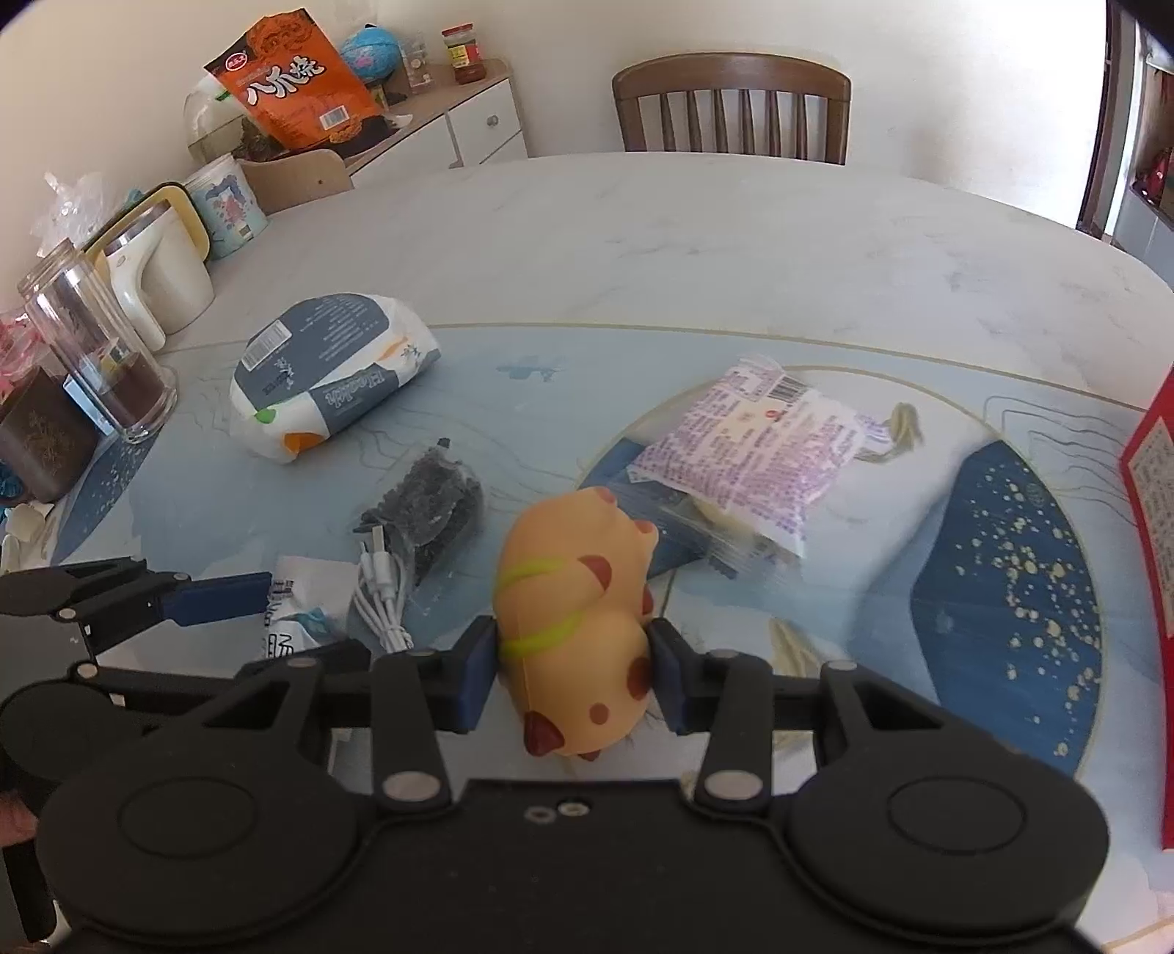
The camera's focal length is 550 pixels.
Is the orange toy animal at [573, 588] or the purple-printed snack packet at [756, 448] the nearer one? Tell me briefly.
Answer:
The orange toy animal is closer to the camera.
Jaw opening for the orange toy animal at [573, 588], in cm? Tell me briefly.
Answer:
It measures about 3.8 centimeters.
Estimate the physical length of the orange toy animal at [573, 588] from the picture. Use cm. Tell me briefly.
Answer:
It measures roughly 6.9 centimeters.
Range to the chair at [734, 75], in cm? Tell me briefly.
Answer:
The chair at [734, 75] sits about 75.2 centimeters away.
